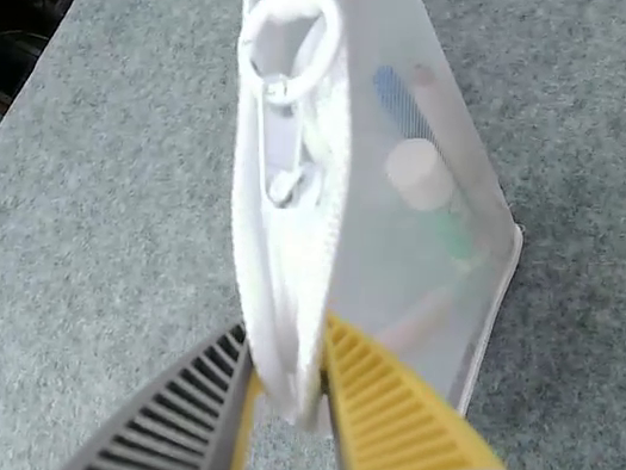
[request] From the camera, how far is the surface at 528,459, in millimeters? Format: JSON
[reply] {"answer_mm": 252}
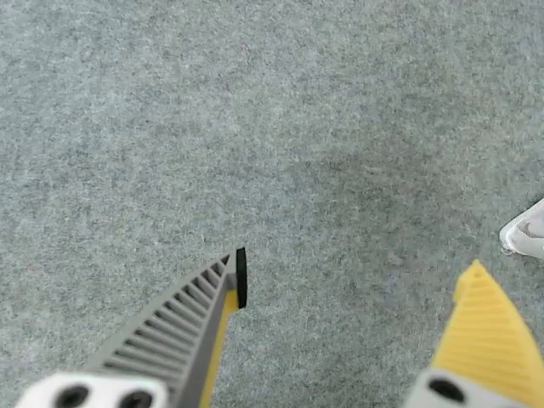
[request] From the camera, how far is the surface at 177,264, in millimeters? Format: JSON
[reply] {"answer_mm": 270}
